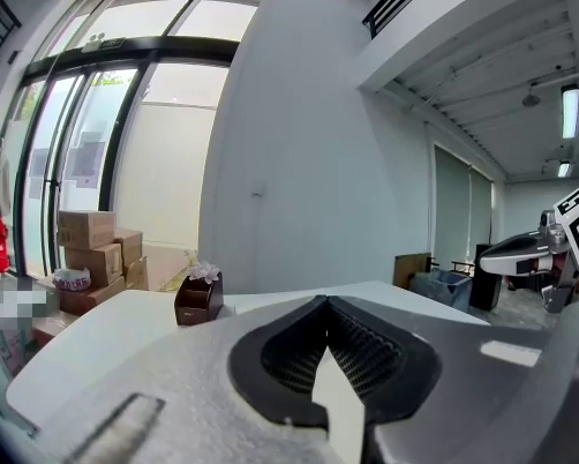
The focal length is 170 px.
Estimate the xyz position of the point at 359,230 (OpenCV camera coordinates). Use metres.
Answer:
(0.593, -0.008, 1.409)

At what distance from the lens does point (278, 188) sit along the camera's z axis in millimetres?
1223

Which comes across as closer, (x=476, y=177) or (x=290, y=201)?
(x=290, y=201)

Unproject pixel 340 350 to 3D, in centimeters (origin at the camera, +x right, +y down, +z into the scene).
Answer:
(2.6, 6.8, 8.8)

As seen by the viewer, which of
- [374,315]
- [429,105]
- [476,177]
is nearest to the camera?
[374,315]

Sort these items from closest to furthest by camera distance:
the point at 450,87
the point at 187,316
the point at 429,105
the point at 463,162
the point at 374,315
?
the point at 374,315
the point at 187,316
the point at 450,87
the point at 429,105
the point at 463,162

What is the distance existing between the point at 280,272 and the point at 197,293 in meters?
0.817

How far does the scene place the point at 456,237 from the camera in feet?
6.834

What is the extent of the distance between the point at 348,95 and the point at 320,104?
36.2 centimetres

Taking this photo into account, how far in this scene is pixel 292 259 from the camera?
50.94 inches

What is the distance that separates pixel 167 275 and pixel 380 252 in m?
1.883

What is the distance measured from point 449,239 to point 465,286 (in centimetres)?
122.8

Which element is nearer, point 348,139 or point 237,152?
point 237,152

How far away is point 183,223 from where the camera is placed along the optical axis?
1.379m

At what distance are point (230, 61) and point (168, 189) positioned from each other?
1328 mm

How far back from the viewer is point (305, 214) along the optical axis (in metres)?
1.285

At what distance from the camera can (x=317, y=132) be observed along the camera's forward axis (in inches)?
48.99

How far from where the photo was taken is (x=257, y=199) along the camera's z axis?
3.932 ft

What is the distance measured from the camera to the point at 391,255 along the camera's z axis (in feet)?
5.019

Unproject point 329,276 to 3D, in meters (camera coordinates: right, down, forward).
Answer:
(0.314, 0.366, 1.378)

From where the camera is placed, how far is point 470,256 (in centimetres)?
232.0

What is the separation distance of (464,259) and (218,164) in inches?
155.59

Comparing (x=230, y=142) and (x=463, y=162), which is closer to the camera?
(x=230, y=142)
